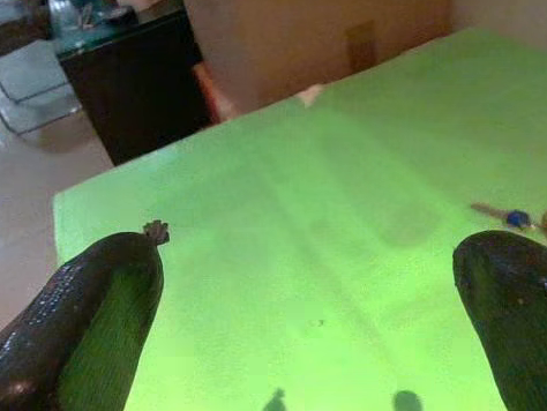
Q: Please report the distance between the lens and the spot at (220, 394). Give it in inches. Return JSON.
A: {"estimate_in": 12.5}
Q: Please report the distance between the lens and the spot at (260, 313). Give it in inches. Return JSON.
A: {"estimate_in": 14.3}
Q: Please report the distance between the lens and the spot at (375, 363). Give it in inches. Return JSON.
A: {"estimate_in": 12.4}
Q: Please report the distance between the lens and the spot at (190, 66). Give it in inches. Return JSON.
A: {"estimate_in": 37.2}
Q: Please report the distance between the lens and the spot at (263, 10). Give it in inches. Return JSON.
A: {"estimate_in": 22.6}
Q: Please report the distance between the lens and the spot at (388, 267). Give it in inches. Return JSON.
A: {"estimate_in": 14.8}
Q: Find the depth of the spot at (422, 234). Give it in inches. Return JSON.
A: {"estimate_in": 15.6}
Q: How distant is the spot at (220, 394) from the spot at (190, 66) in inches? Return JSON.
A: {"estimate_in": 30.0}
